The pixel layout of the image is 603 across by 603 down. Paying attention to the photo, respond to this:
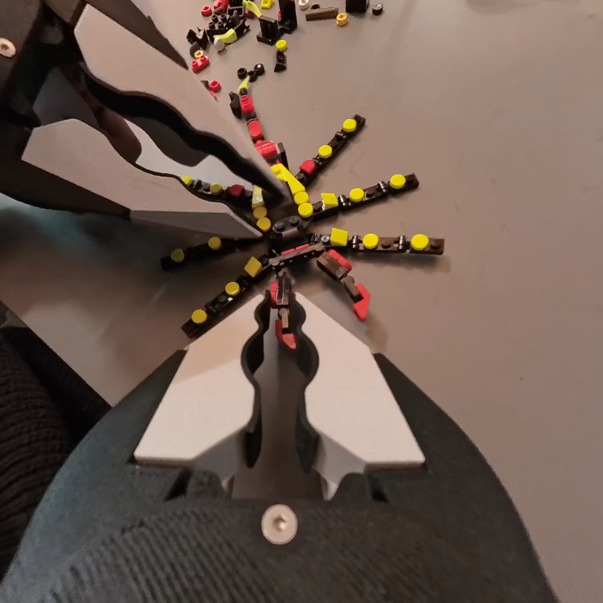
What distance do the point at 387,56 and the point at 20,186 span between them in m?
0.241

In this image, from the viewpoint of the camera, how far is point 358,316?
149 millimetres

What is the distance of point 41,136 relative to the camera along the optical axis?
0.113 meters

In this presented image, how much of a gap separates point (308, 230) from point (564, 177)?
0.140m

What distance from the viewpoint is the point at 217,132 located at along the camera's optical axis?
14.1 cm

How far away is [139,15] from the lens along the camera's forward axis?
127 mm

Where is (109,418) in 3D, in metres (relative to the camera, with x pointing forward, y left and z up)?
(0.067, 0.047, -0.029)

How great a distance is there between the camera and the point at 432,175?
7.32 inches

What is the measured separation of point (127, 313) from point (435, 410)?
17.6cm

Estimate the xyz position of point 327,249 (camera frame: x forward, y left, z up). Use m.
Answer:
(0.170, -0.014, 0.028)

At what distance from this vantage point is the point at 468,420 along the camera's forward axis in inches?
5.39

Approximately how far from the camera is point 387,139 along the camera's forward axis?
20.0 cm

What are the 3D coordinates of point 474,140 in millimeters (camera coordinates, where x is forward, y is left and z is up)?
(191, -102, 95)

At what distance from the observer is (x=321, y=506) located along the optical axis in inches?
1.99

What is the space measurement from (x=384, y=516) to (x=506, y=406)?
11.8 cm

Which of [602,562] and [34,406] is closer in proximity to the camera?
[602,562]

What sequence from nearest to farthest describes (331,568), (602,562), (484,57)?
(331,568), (602,562), (484,57)

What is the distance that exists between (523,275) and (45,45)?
0.232 metres

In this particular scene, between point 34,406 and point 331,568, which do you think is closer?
point 331,568

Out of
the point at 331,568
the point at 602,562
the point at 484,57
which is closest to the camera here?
the point at 331,568

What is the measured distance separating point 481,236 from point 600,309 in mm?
61

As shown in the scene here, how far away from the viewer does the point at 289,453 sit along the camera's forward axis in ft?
0.456
